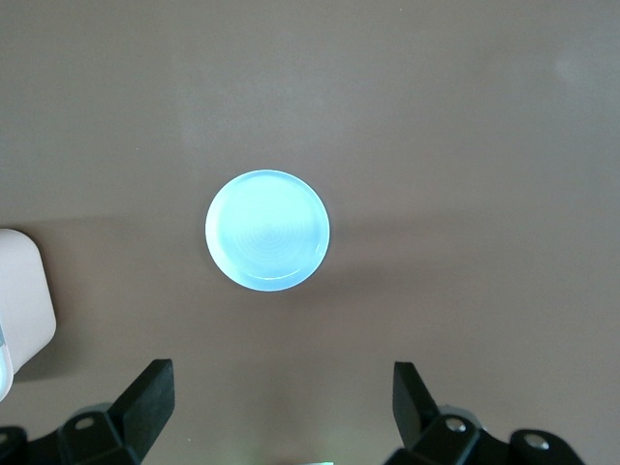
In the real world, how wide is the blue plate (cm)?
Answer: 18.5
